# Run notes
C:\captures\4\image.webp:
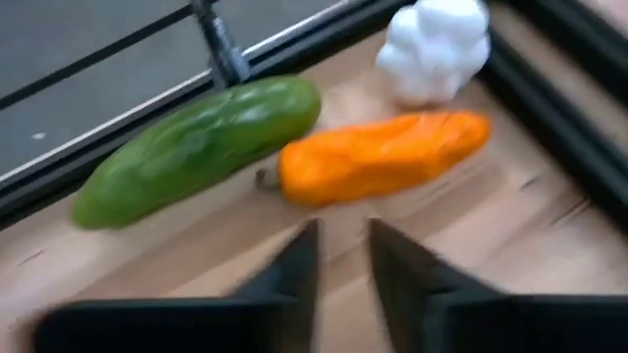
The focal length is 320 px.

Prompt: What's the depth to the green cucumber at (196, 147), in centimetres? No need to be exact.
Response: 18

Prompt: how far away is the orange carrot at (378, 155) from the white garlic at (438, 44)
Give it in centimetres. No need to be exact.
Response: 7

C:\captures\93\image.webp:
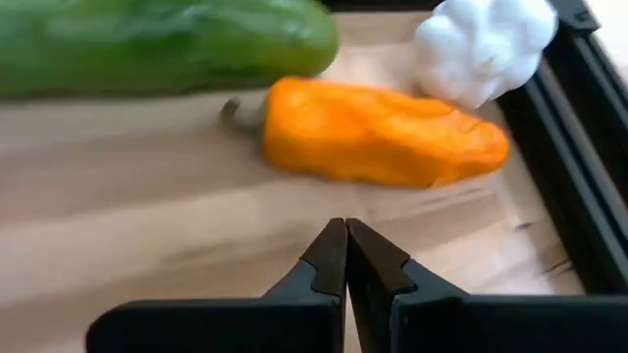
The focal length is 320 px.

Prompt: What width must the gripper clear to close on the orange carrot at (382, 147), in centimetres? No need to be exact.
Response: 4

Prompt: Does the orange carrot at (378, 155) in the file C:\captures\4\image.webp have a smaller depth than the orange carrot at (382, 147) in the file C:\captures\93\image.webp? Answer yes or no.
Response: No

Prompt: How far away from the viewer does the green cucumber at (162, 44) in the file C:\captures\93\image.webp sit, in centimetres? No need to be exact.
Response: 12

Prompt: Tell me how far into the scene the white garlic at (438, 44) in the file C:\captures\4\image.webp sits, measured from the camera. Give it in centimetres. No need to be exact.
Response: 17

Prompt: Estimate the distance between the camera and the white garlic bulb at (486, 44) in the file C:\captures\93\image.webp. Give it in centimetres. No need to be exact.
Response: 14

